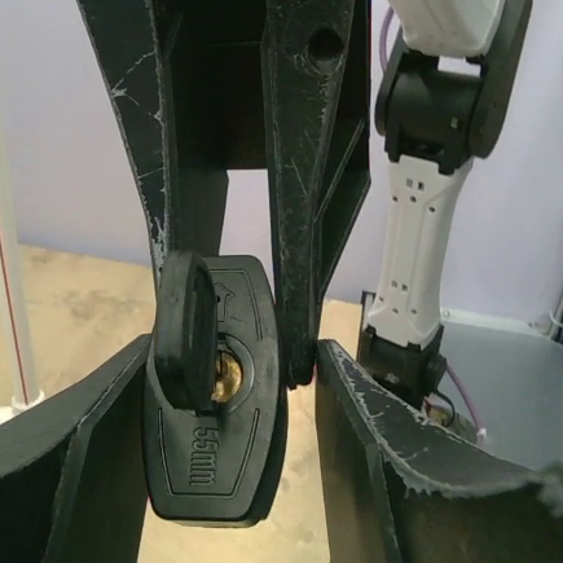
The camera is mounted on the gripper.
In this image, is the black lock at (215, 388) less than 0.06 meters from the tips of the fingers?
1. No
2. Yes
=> 2
